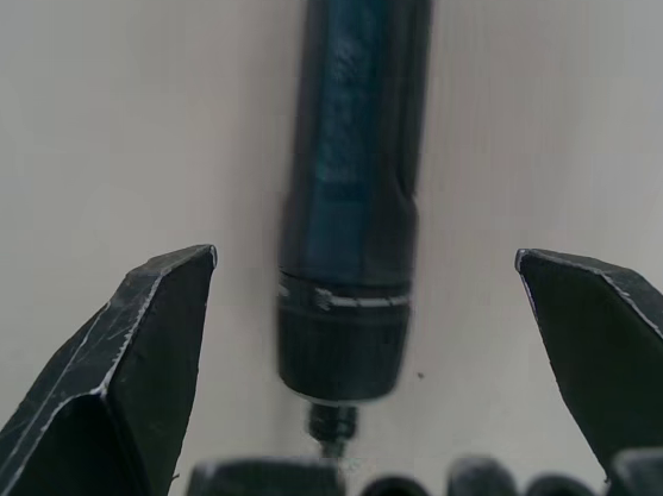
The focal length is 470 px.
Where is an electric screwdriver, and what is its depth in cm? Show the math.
Location: (350, 223)
Edges: (290, 182), (414, 193)
Size in the image = √((414 − 290)² + (193 − 182)²) = 124 px
Real size ≈ 3.3 cm
Depth = focal length × real size / size in the image = 470 × 3.3 / 124 = 12.5 cm
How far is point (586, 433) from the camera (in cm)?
8.0
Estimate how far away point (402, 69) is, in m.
0.118
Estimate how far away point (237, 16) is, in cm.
13.3
